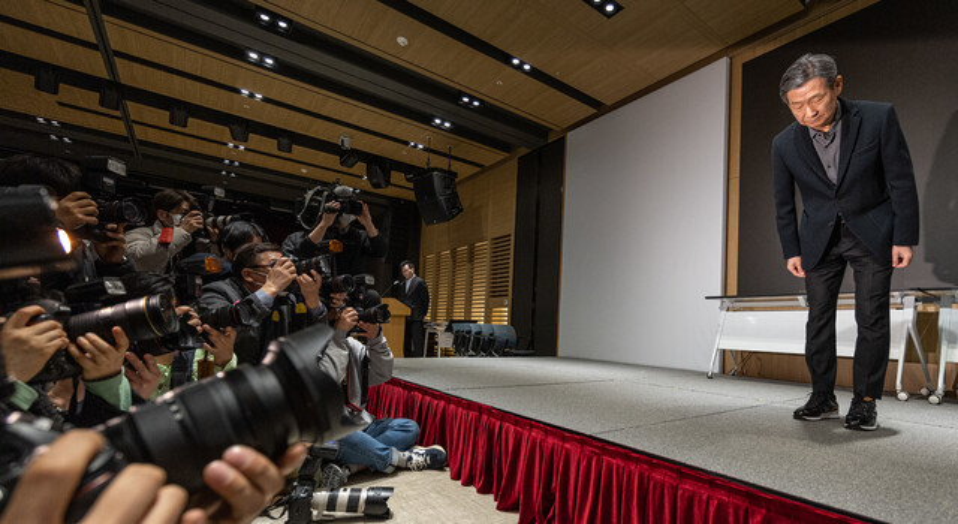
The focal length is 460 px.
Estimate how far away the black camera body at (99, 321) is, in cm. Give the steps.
Edge pixels: (31, 379), (178, 316)
True size ≈ 29.5 cm
Size in pixels = √((178 − 31)² + (379 − 316)²) = 160 px
Distance = focal length × true size / size in pixels = 460 × 29.5 / 160 = 84.8 cm
